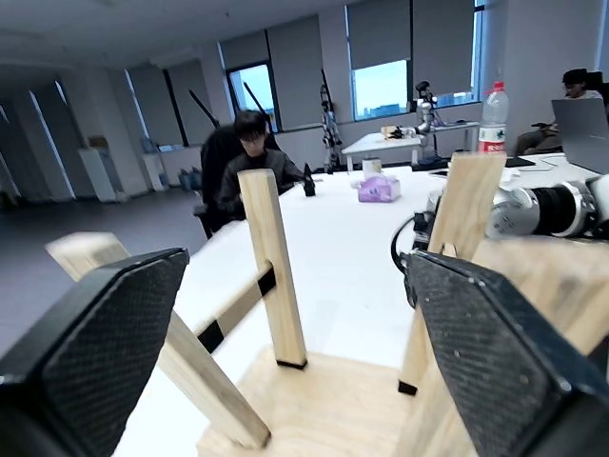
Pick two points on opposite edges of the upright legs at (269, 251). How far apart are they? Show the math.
Actual size ≈ 21.7 cm
Edge pixels: (255, 170), (290, 365)
Apparent size = sqrt((290 - 255)^2 + (365 - 170)^2) = 198 px
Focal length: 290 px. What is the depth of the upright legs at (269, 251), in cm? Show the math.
Depth = focal length * actual size / apparent size = 290 * 21.7 / 198 = 31.8 cm
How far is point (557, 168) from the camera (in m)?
1.037
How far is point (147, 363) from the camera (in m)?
0.076
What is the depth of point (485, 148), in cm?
105.1
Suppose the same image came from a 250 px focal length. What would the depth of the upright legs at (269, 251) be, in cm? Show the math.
Depth = focal length * actual size / apparent size = 250 * 21.7 / 198 = 27.4 cm
